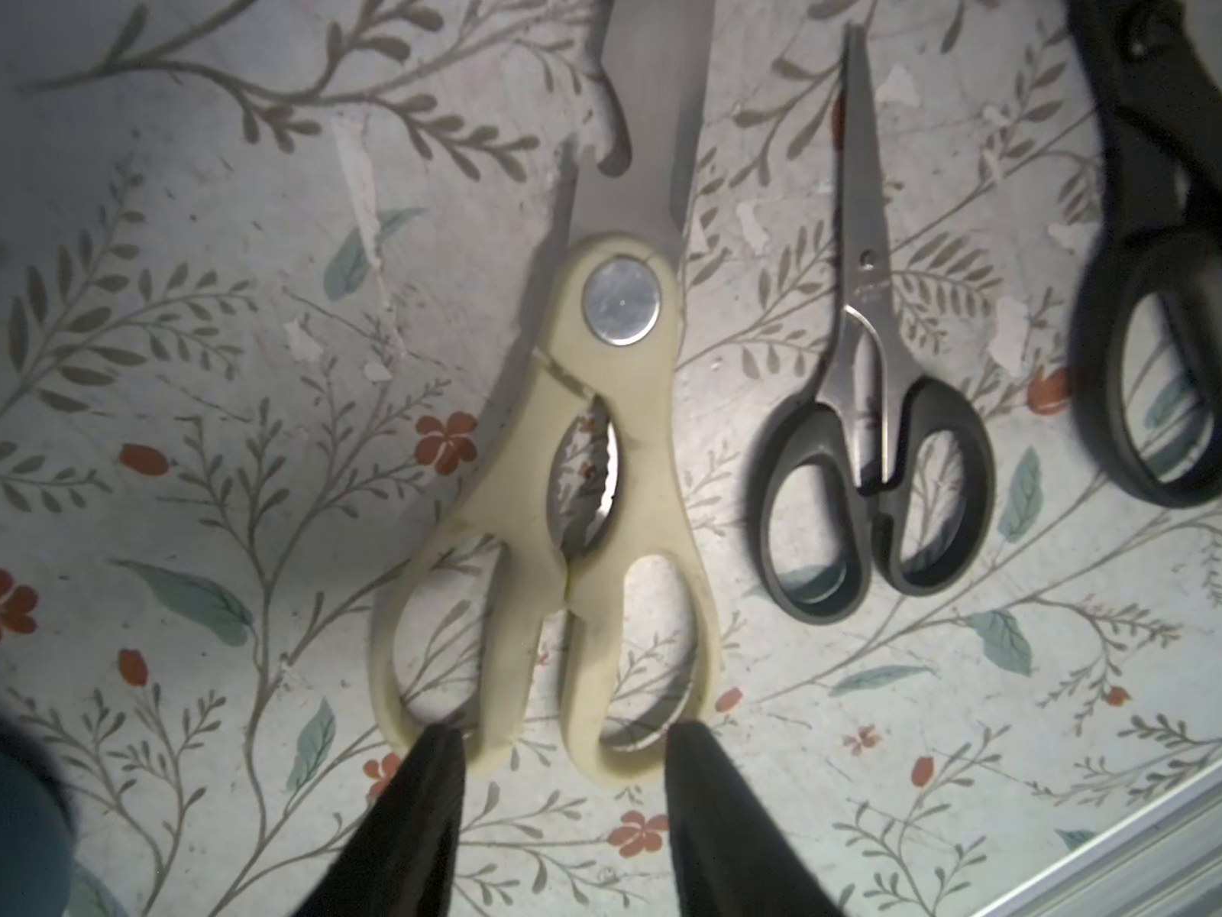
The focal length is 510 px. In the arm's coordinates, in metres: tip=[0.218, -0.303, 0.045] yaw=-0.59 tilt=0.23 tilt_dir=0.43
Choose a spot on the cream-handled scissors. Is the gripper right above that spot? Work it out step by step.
Cream-handled scissors: pixel (606, 345)
Going straight down, the gripper lands at: (543, 643)
Error right in the image ~ 0.014 m
Error up in the image ~ 0.066 m
Image right, in the arm's axes = (cos(yaw), sin(yaw)) = (cos(-0.59), sin(-0.59)) = (0.831, -0.556)
Image up, in the arm's axes = (-sin(yaw), cos(yaw)) = (0.556, 0.831)
Move = error right * image right + error up * image up = 0.014 * (0.831, -0.556) + 0.066 * (0.556, 0.831) = (0.048, 0.047) m
Goal = tip + move = (0.218, -0.303) + (0.048, 0.047) = (0.266, -0.256) m
Distance to move = sqrt(0.048**2 + 0.047**2) = 0.067 m
Lined up (within 0.02 m)? 0.067 >= 0.02, so no
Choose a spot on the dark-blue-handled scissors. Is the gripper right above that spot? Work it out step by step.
Dark-blue-handled scissors: pixel (922, 409)
Going straight down, the gripper lands at: (543, 643)
Error right in the image ~ 0.084 m
Error up in the image ~ 0.052 m
Image right, in the arm's axes = (cos(yaw), sin(yaw)) = (cos(-0.59), sin(-0.59)) = (0.831, -0.556)
Image up, in the arm's axes = (-sin(yaw), cos(yaw)) = (0.556, 0.831)
Move = error right * image right + error up * image up = 0.084 * (0.831, -0.556) + 0.052 * (0.556, 0.831) = (0.099, -0.003) m
Goal = tip + move = (0.218, -0.303) + (0.099, -0.003) = (0.317, -0.306) m
Distance to move = sqrt(0.099**2 + (-0.003)**2) = 0.099 m
Lined up (within 0.02 m)? 0.099 >= 0.02, so no
